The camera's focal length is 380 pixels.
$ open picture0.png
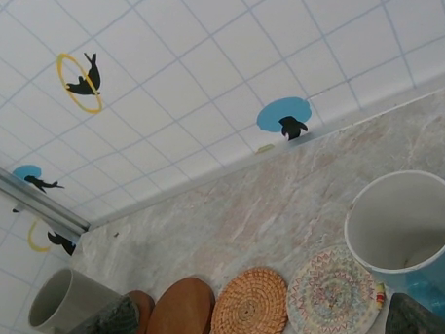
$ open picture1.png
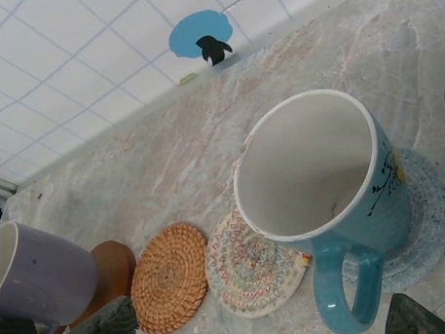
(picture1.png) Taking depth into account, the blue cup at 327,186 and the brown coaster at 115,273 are 26.8 centimeters apart.
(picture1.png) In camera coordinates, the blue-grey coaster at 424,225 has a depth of 23.3 centimeters.
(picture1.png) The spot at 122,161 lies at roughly 53.7 centimeters from the camera.
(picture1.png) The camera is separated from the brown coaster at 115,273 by 42.0 centimeters.
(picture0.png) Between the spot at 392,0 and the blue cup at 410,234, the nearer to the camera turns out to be the blue cup at 410,234.
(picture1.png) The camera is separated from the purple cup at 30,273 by 33.8 centimeters.
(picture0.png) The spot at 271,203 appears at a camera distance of 52.3 centimeters.
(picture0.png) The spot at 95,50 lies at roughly 55.5 centimeters from the camera.
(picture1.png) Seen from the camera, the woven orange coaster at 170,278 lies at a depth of 36.9 centimeters.
